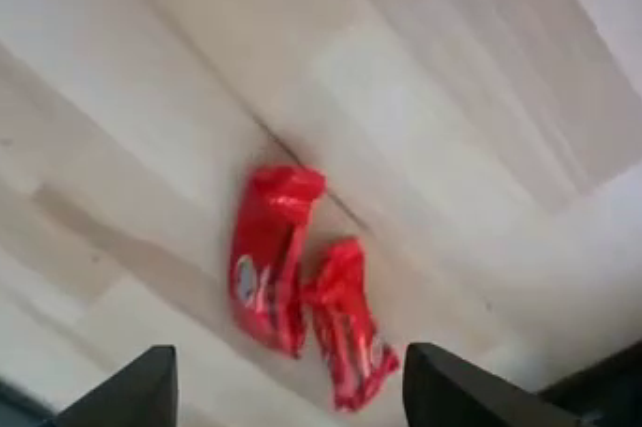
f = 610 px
how far do the fingers have to go forward to get to the red candy located at 362,360 Approx. 5 inches.
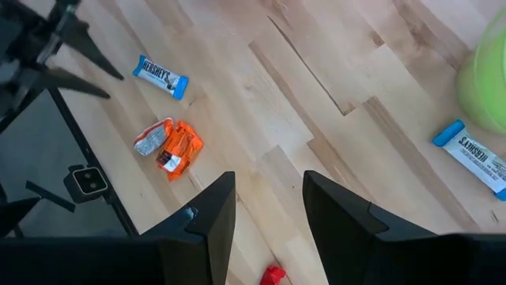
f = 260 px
how far do the fingers have to go forward to get to the green cup Approx. 5 inches.
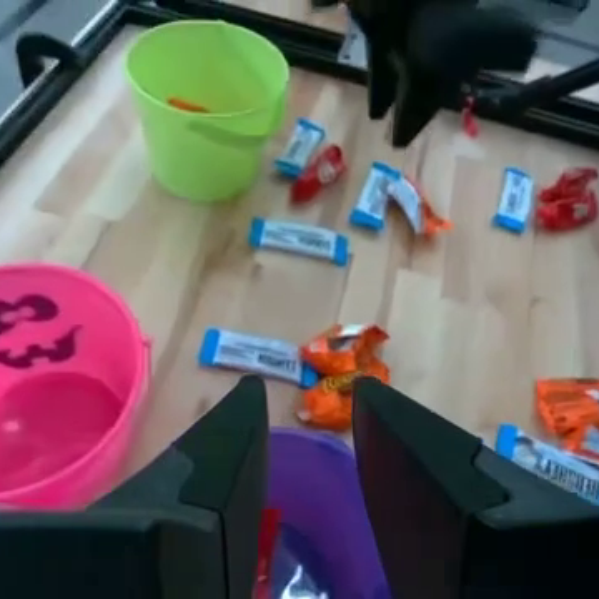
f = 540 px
how far do the fingers have to go forward to get to the purple cup Approx. 7 inches.
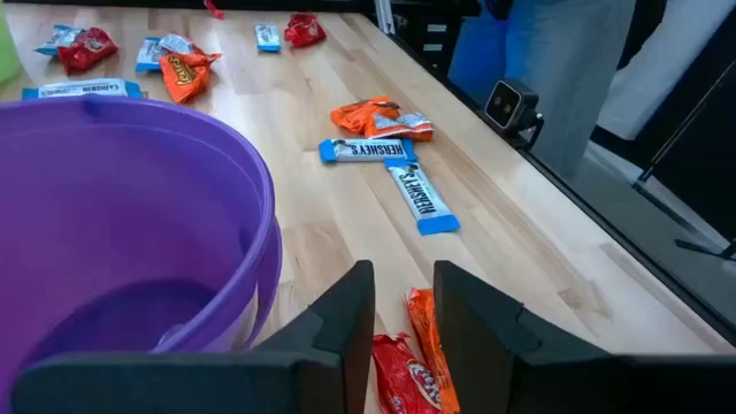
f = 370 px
how far do the fingers have to go forward to get to the red wrapper located at 407,384 Approx. 2 inches.
